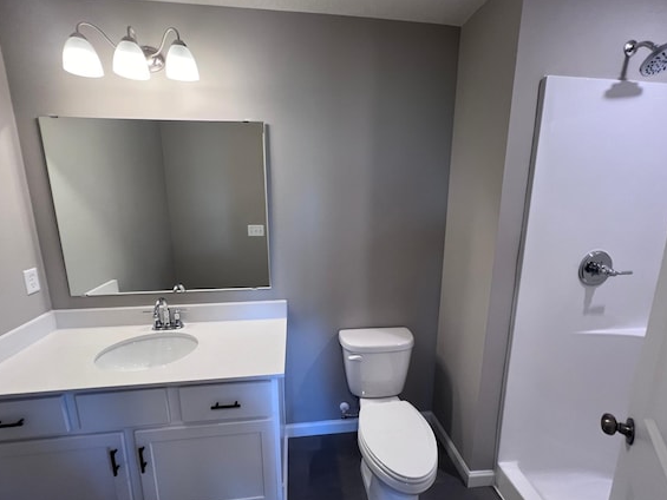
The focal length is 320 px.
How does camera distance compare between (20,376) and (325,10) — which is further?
(325,10)

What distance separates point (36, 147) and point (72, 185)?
220 millimetres

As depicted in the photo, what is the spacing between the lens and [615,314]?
147 cm

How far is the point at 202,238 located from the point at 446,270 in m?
1.35

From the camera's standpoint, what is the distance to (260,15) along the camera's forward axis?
148 cm

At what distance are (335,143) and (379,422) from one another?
1387 millimetres

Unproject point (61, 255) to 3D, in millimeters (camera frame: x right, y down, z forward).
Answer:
(-1347, 26, 1564)

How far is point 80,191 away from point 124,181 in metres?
0.20

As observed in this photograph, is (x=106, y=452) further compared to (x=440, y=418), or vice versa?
(x=440, y=418)

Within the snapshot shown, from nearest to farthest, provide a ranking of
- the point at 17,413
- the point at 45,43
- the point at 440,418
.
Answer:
the point at 17,413 < the point at 45,43 < the point at 440,418

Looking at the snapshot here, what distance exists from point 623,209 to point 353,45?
4.70 feet

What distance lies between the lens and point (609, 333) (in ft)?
4.86

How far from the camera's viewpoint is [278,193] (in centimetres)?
165

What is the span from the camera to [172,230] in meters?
1.61

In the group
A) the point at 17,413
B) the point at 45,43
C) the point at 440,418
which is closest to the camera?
the point at 17,413

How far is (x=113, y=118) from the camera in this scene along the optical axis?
148 centimetres

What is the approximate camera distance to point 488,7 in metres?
1.39

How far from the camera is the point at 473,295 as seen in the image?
60.8 inches

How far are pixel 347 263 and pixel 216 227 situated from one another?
725 millimetres

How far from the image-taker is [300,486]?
1.62m

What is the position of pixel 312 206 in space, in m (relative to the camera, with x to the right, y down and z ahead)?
(-0.11, -0.23, 1.69)

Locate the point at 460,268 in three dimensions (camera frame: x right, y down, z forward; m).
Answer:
(0.67, 0.10, 1.66)

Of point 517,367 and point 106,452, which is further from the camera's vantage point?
point 517,367
